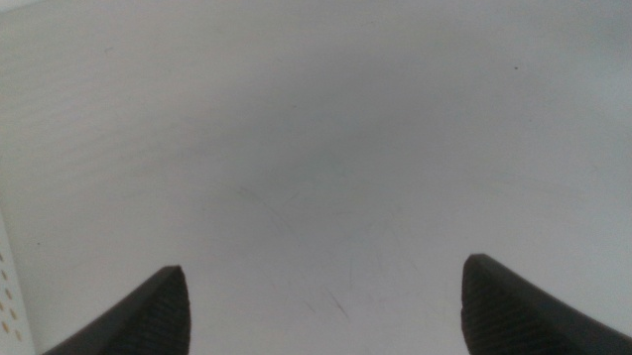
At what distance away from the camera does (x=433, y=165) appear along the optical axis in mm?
382

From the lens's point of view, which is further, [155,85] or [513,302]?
[155,85]

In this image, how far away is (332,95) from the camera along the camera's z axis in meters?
0.437

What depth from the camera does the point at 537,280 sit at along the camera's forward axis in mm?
315

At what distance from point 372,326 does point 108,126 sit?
29.7cm

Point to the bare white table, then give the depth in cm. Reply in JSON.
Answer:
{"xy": [325, 148], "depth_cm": 39.6}

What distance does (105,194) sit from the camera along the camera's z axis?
37.0 cm

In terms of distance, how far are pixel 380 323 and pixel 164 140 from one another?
0.246m

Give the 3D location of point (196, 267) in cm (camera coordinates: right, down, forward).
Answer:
(-8.7, 6.6, 32.8)

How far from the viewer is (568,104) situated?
0.422 metres

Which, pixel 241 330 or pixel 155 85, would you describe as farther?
pixel 155 85

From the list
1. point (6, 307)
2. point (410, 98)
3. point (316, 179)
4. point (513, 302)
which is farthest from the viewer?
point (410, 98)

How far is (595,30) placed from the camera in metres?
0.489

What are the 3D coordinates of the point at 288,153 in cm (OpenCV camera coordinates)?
(-2.4, -2.1, 39.3)

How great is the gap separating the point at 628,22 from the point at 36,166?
0.619 metres

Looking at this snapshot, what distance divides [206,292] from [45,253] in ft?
0.428

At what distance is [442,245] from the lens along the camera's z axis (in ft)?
1.099

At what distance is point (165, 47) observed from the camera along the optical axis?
48.8cm
